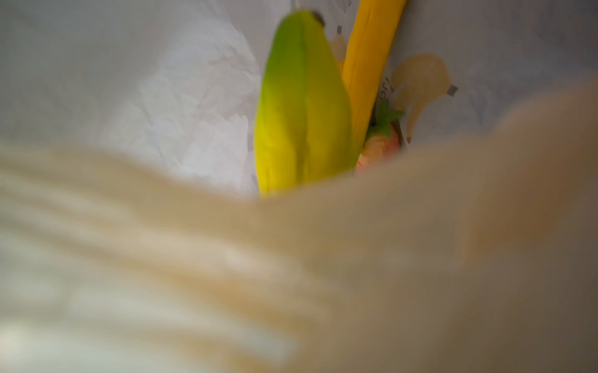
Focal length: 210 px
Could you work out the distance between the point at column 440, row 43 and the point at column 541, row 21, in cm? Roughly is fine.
5
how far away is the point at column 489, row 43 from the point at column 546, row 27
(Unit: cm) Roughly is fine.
2
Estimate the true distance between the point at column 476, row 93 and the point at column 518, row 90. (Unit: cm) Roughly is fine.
2
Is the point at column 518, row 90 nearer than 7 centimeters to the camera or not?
no
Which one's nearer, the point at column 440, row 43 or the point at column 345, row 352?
point at column 345, row 352
